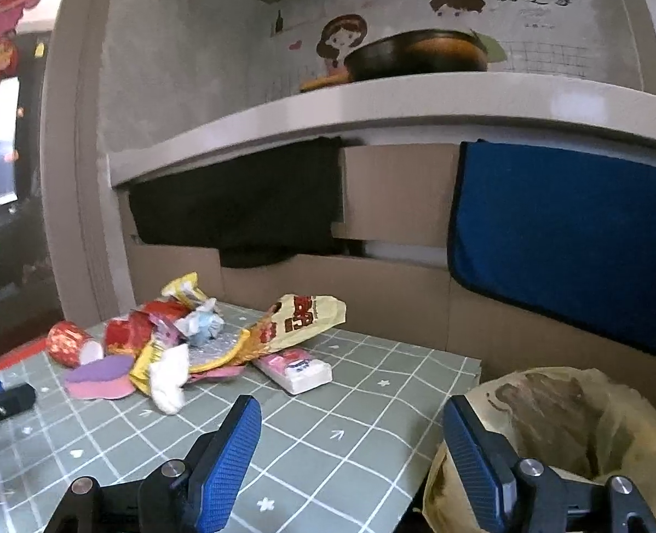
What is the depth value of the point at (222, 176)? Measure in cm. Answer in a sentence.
The distance between the lens and the point at (222, 176) is 56.7 centimeters.
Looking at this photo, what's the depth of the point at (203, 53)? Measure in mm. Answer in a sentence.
In camera coordinates, the point at (203, 53) has a depth of 1016 millimeters.
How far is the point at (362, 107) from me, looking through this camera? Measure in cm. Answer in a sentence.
The z-distance from the camera to the point at (362, 107) is 38.3 centimeters.
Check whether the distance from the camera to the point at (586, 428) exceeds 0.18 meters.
Yes.
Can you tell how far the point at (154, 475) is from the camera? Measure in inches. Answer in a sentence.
The depth of the point at (154, 475) is 2.5 inches.
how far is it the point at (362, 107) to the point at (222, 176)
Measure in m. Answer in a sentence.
The real-world distance between the point at (362, 107) and the point at (222, 176) is approximately 0.294 meters.
